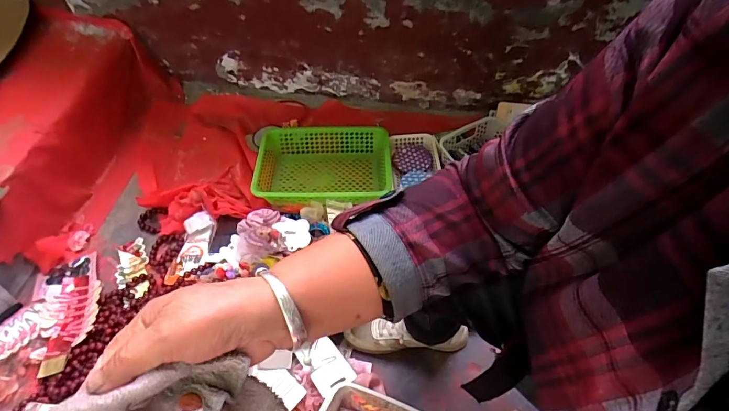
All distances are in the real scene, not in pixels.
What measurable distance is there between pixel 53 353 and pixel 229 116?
72.4 centimetres

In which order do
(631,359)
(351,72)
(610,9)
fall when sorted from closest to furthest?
(631,359), (610,9), (351,72)

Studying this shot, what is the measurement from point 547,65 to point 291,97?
2.412ft

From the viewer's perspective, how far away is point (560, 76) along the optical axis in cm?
101.4

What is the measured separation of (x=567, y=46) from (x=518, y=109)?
6.93 inches

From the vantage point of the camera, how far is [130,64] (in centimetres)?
117.4

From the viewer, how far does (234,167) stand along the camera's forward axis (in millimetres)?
1062

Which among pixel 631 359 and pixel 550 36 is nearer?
pixel 631 359

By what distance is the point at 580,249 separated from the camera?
0.872 ft

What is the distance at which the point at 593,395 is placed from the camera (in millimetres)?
251

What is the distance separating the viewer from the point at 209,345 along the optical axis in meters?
0.249

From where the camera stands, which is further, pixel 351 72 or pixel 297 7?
pixel 351 72

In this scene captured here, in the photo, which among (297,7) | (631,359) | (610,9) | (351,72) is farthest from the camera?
(351,72)

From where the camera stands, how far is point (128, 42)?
118.5cm

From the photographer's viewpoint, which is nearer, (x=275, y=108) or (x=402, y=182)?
(x=402, y=182)

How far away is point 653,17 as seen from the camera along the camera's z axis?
207mm

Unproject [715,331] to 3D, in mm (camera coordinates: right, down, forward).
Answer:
(137, 49, 155)

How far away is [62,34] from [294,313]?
4.544 feet

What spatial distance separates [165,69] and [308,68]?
1.612 ft

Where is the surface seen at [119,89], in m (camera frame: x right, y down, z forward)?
(-0.700, -0.330, 1.140)

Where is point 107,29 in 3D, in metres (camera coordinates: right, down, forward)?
(-0.759, -0.518, 1.177)

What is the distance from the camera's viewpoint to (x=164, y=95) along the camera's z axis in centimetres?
123.6

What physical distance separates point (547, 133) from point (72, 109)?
3.891ft
